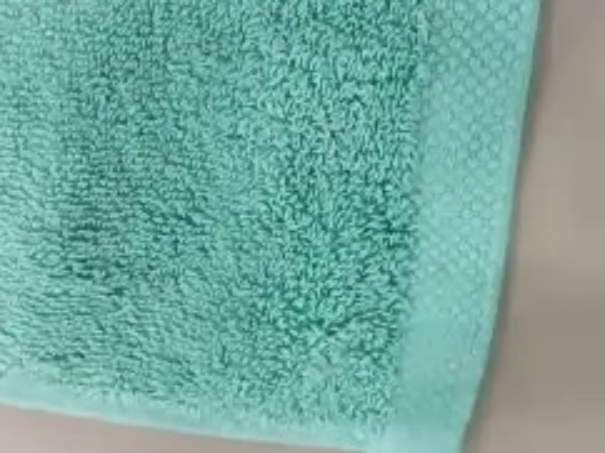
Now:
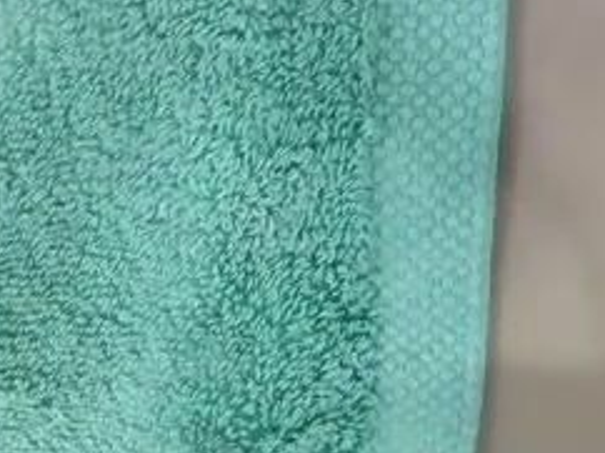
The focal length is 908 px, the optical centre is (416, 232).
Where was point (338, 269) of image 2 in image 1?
[386, 187]
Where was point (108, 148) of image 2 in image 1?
[198, 73]
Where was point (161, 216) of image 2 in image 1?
[239, 133]
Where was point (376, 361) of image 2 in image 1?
[410, 270]
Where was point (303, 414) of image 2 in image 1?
[345, 311]
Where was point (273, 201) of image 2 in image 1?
[336, 126]
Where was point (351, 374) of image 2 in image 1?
[388, 279]
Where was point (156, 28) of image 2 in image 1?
out of view
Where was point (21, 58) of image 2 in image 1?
out of view
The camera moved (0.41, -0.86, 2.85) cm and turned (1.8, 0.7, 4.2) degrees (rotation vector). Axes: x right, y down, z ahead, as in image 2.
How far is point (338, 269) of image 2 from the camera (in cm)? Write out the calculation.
In image 1: (386, 187)
Lens distortion: small
Corrected for the turn = (386, 187) rotated by (-1.8, -0.7, -4.2) degrees = (373, 218)
Shift in y = 218 - 269 = -51 px
Pixels from centre = 218 - 232 = -14 px
Depth = (focal length * move down - pixels from centre * move ahead) / shift = (908 * (-0.86) - (-14) * 2.85) / (-51) = (-780.88 - (-39.9)) / (-51) = -740.98 / (-51) = 14.5 cm
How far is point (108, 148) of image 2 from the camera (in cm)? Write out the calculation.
In image 1: (198, 73)
Lens distortion: too large to triangulate
Depth ~ 14.2 cm
